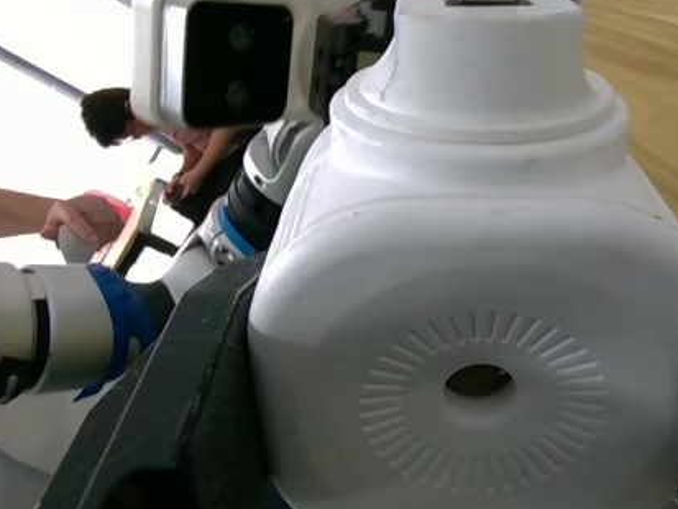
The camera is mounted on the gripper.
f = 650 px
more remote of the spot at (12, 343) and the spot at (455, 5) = The spot at (12, 343).
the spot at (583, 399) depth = 7.5 cm.
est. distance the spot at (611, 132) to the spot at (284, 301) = 4.2 cm.
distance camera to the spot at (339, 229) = 6.9 cm.
